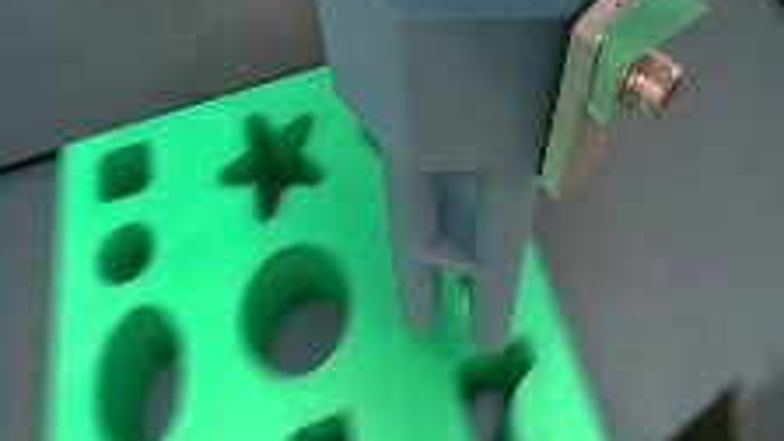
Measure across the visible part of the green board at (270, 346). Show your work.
Real size ≈ 24.4 cm
Edges: (54, 346), (568, 346)
Apparent size = 568 − 54 = 514 px
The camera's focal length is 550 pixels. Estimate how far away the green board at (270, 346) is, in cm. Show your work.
Distance from the camera = focal length × real size ÷ apparent size = 550 × 24.4 ÷ 514 = 26.1 cm
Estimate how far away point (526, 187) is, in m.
0.17
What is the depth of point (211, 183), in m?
0.30
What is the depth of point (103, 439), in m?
0.24
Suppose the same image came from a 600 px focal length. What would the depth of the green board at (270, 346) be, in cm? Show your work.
Distance from the camera = focal length × real size ÷ apparent size = 600 × 24.4 ÷ 514 = 28.5 cm
